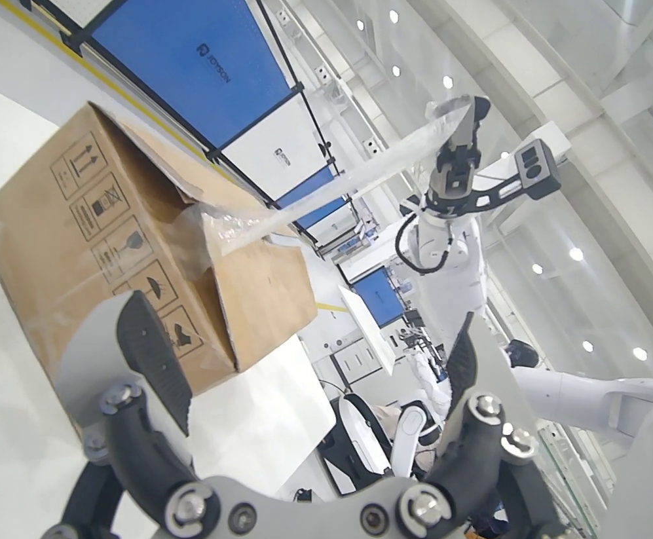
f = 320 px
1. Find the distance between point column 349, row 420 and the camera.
Around 187.6 cm.
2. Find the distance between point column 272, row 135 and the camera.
Around 342.4 cm.
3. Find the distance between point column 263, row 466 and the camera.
Around 44.0 cm.
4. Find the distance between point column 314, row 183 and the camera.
Around 458.8 cm.
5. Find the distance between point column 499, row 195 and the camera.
Around 42.2 cm.
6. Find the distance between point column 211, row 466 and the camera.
Around 34.8 cm.
